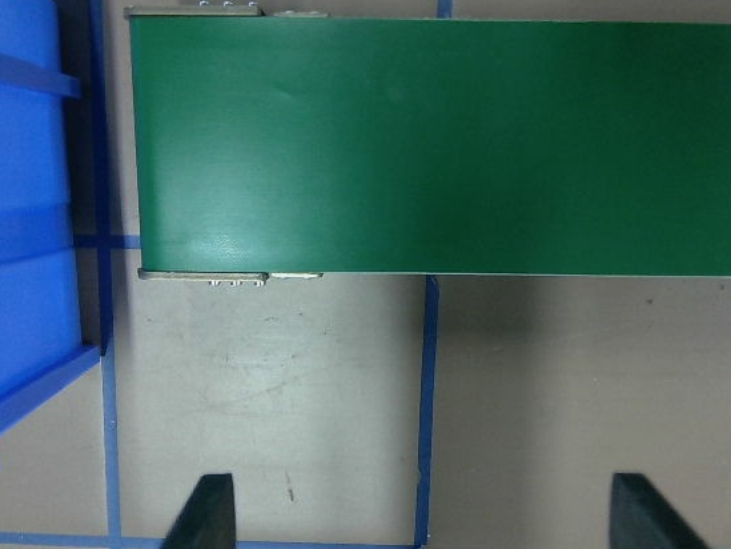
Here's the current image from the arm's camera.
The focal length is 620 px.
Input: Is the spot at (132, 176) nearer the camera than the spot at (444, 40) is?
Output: no
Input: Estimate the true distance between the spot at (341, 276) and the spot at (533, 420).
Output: 18.2 cm
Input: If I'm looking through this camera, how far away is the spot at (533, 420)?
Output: 46.9 cm
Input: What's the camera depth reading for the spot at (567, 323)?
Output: 45.5 cm
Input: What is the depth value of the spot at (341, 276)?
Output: 45.3 cm
